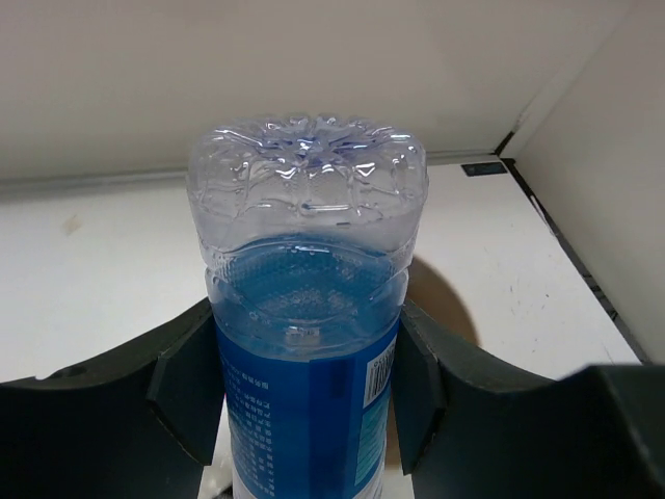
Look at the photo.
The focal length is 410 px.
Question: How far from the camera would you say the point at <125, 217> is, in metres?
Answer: 0.615

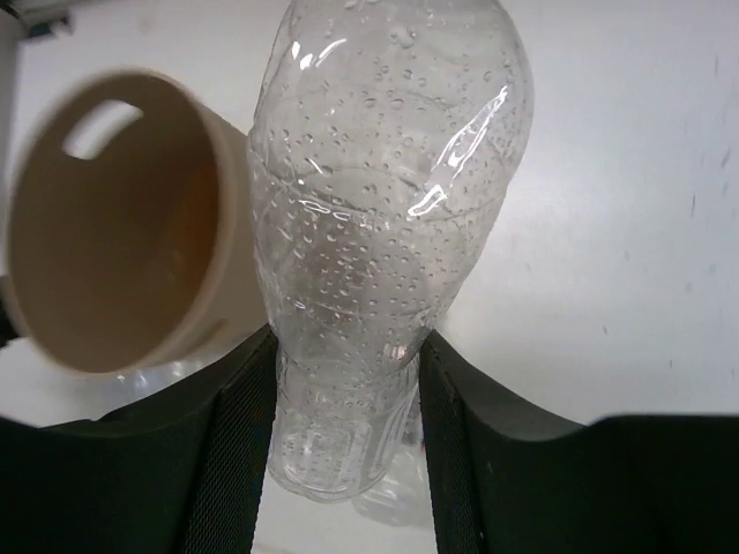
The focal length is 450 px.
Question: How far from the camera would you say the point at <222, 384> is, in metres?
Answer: 0.093

